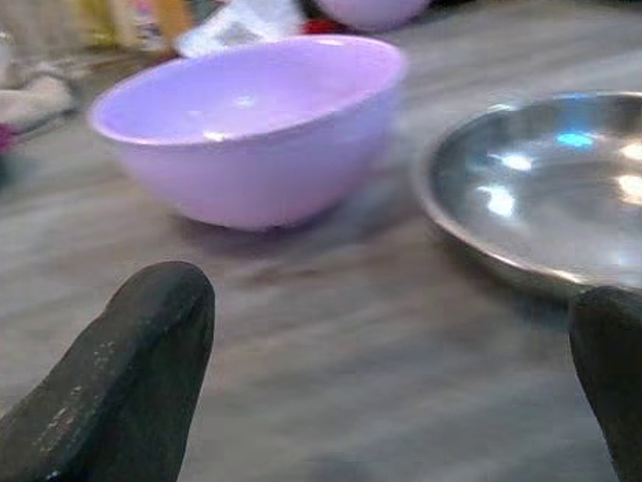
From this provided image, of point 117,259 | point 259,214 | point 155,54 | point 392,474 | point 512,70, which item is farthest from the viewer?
point 155,54

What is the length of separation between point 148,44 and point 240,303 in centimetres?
41.4

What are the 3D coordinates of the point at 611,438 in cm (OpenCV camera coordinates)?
(4.6, 3.1, 8.4)

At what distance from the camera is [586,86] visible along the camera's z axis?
36.1 cm

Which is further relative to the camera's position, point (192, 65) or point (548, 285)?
point (192, 65)

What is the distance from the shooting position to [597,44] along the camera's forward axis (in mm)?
428

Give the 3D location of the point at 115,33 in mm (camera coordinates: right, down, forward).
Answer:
(-225, -228, 637)

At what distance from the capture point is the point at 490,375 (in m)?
0.176

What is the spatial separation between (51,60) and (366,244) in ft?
1.579

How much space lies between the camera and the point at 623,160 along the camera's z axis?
0.805ft

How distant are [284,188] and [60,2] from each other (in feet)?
1.669

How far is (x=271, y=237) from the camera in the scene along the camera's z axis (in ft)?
0.874

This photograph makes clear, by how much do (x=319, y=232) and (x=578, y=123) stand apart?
13.4 centimetres

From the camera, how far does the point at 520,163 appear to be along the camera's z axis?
0.255 m

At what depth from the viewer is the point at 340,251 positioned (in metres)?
0.248

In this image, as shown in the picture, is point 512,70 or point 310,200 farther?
point 512,70

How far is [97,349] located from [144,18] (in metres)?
0.536

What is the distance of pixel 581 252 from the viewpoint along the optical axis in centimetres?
21.6

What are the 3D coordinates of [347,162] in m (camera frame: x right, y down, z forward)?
(0.011, -0.031, 0.225)

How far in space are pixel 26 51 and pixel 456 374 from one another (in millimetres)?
566

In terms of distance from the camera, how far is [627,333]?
0.262ft

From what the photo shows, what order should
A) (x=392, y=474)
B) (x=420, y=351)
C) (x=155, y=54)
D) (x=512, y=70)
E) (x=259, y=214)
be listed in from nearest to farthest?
(x=392, y=474) < (x=420, y=351) < (x=259, y=214) < (x=512, y=70) < (x=155, y=54)

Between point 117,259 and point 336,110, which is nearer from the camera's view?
point 336,110
